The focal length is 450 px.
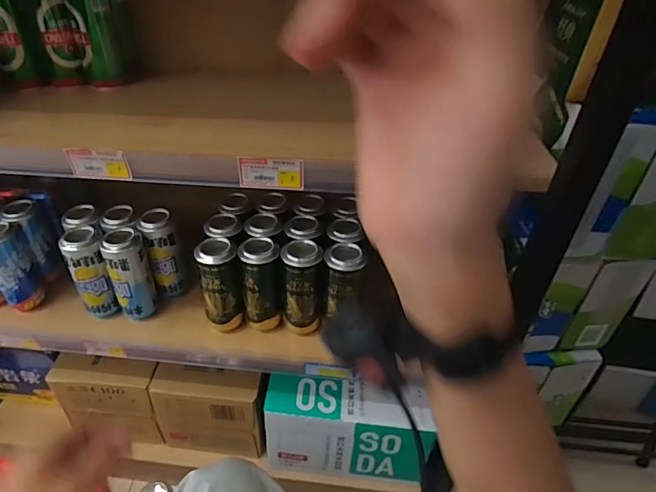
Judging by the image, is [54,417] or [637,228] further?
[54,417]

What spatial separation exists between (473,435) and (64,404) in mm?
838

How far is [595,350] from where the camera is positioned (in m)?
0.78

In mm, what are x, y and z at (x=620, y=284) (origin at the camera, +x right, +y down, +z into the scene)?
(413, 56, 681)

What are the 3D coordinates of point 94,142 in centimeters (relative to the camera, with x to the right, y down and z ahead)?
(-31.0, -13.7, 56.4)

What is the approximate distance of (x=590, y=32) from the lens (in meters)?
0.49

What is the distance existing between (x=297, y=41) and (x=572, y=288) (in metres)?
0.65

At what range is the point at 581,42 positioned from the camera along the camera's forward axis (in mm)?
508

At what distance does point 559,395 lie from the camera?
0.83 metres

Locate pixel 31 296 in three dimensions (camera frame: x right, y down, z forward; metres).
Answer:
(-0.520, 0.089, 0.734)

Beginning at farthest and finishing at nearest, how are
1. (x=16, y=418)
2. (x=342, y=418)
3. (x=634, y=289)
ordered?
(x=16, y=418)
(x=342, y=418)
(x=634, y=289)

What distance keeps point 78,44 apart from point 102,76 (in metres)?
0.05

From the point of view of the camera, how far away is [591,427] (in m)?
1.04

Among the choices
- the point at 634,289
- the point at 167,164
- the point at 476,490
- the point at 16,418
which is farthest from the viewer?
the point at 16,418

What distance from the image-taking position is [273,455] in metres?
0.85

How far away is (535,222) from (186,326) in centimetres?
56.5

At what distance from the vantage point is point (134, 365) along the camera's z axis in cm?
81.8

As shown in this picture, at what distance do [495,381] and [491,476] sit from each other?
0.374ft

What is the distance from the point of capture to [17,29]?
0.61m

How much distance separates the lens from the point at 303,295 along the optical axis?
692mm

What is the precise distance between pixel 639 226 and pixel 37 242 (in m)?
0.92

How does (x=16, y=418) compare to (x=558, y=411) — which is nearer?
(x=558, y=411)

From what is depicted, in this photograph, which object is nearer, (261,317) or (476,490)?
(476,490)
